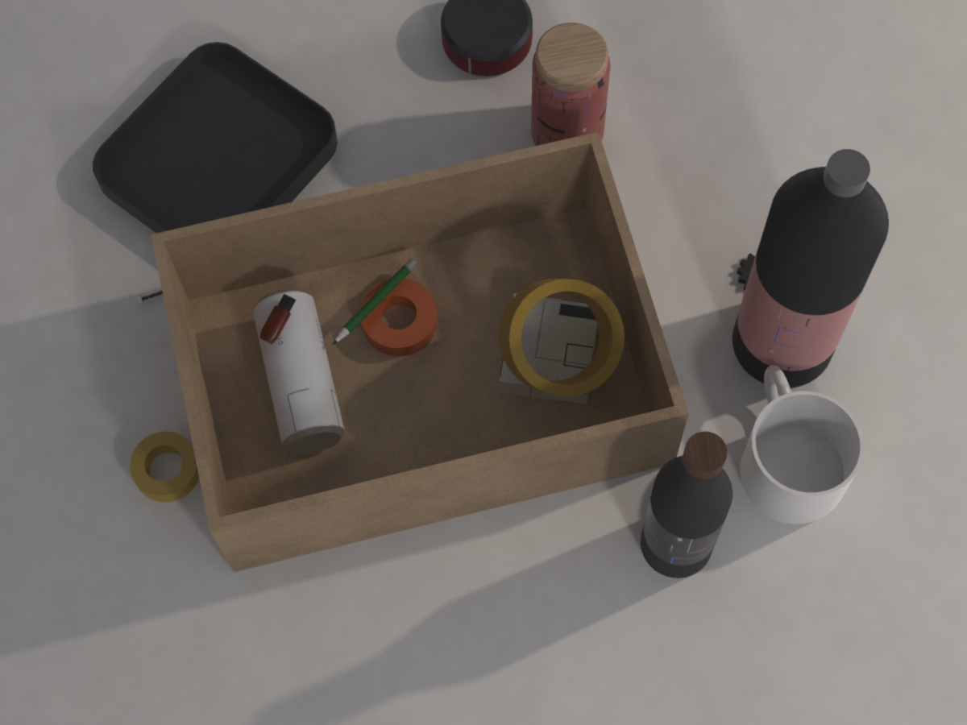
1. Please identify which of the bottle located at <810, 269> and the pen located at <376, 299> is nearest the camera.
Of the two, the bottle located at <810, 269> and the pen located at <376, 299>, the one nearest the camera is the bottle.
2. Please compute the straight-line distance between the pen located at <376, 299> and the bottle located at <810, 269>. Measure in meters.
A straight line from the pen located at <376, 299> to the bottle located at <810, 269> would be 0.39 m long.
3. is the mug located at <799, 453> closer than 0.9 m to the camera
no
4. Give me the direct distance from the mug located at <799, 453> to point <179, 441>. Measure in meters.
The direct distance between the mug located at <799, 453> and point <179, 441> works out to 0.52 m.
